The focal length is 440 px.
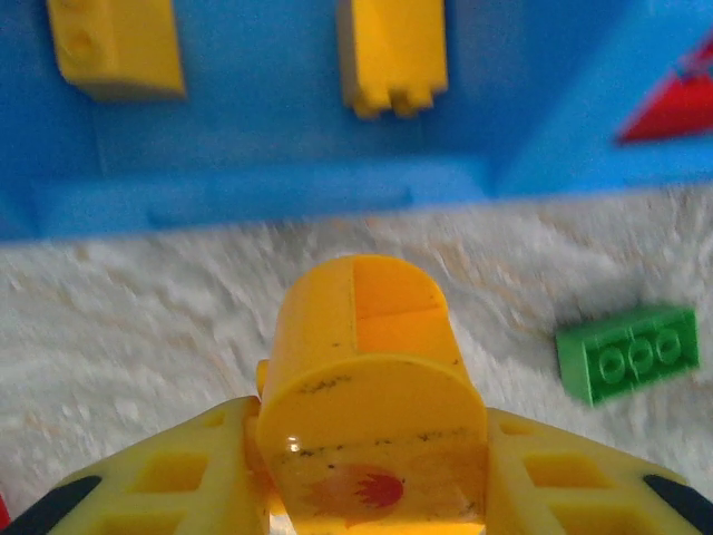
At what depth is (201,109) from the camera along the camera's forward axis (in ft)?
0.54

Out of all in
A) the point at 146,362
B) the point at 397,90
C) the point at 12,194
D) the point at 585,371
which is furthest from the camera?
the point at 585,371

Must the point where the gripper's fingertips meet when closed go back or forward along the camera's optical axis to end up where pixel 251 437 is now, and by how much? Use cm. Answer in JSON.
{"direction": "back", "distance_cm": 1.7}

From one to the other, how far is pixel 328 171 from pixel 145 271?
0.09 meters

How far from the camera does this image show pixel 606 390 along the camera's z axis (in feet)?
0.66

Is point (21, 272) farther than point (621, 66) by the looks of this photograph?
Yes

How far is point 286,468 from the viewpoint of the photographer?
74 millimetres

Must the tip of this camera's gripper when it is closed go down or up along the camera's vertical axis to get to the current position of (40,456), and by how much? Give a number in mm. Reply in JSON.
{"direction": "down", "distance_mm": 39}

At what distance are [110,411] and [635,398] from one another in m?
0.25

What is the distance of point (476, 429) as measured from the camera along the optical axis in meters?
0.07

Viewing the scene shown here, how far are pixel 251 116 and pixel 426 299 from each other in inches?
4.60

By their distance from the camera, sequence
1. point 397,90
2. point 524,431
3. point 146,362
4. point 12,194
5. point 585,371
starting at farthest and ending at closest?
1. point 585,371
2. point 146,362
3. point 397,90
4. point 12,194
5. point 524,431

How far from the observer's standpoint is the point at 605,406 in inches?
8.98

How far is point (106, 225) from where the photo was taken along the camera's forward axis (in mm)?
116

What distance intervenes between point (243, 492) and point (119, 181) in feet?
0.29

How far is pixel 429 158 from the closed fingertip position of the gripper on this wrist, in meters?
0.08

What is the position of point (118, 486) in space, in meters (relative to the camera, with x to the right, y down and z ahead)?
(-0.035, 0.031, 0.062)

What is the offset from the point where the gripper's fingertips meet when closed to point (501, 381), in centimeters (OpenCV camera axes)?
(6.7, 2.0, 11.9)

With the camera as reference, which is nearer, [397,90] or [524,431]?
[524,431]

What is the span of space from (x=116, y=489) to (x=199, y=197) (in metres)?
0.08

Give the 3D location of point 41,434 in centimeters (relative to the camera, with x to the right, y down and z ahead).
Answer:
(-12.5, 6.5, 16.8)

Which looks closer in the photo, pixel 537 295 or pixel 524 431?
pixel 524 431

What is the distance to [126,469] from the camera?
66 millimetres

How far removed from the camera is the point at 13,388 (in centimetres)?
16.4

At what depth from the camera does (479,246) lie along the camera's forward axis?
20.1cm

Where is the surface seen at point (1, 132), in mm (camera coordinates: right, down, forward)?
(-85, -32, 102)

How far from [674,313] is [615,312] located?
2.5 centimetres
